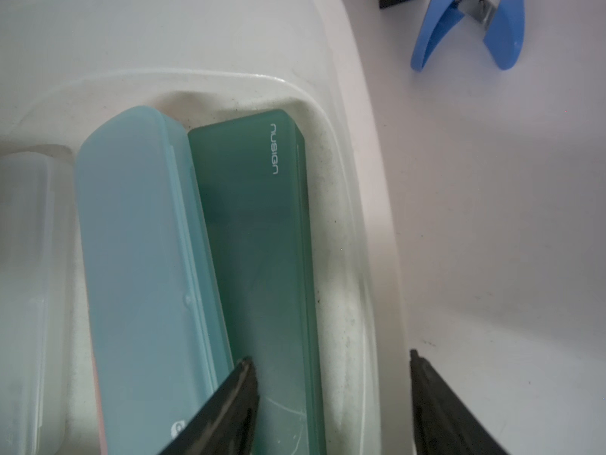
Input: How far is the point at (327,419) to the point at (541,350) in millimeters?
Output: 118
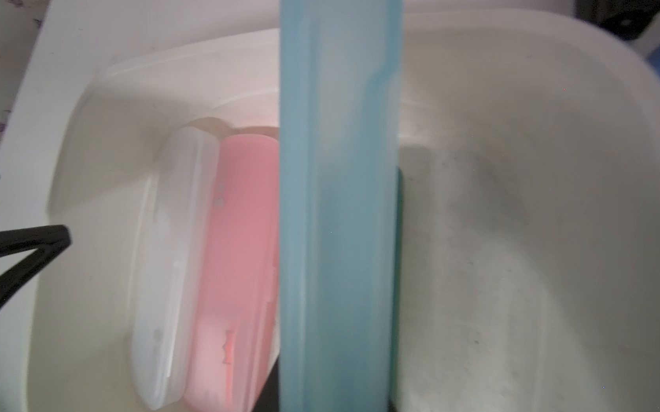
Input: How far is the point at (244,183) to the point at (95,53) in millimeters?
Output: 282
